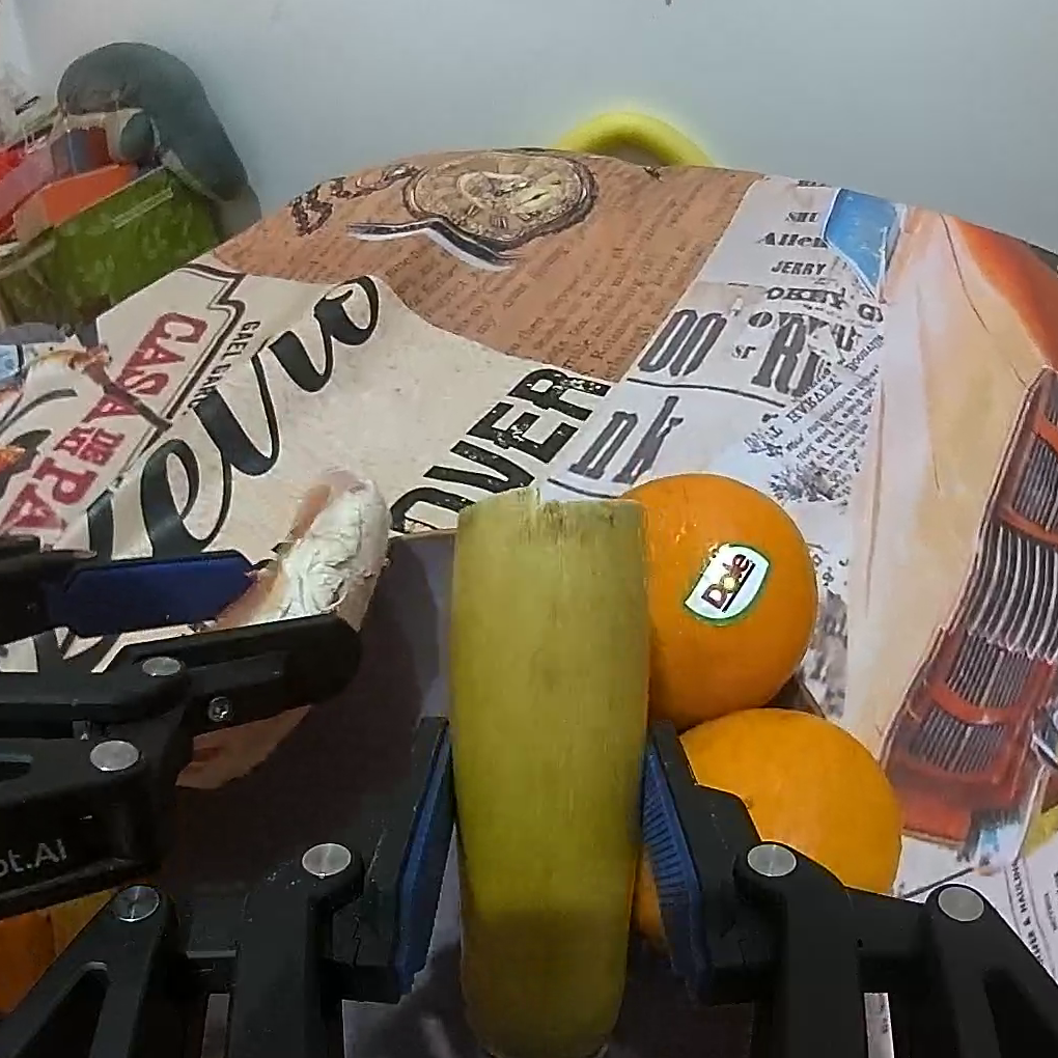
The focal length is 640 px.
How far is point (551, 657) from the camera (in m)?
0.100
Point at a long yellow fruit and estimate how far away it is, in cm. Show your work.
Position in the image: (550, 639)
Opposite edges: (455, 780), (639, 780)
Size in the image = 639 - 455 = 184 px
True size ~ 3.1 cm
Distance from the camera = focal length * true size / size in the image = 640 * 3.1 / 184 = 10.8 cm
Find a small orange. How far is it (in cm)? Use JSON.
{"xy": [815, 794], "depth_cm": 11.5}
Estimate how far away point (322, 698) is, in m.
0.129
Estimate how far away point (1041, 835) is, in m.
0.137
